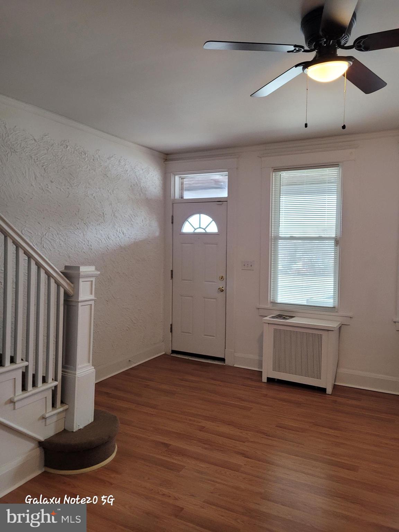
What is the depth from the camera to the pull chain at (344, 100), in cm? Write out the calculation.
Opposite edges: (344, 72), (343, 130)
Physical size across the view ≈ 30.9 cm
Size in the image = √((344 - 343)² + (130 - 72)²) = 58 px
Focal length ≈ 400 px
Depth = focal length · physical size / size in the image = 400 · 30.9 / 58 = 213.1 cm
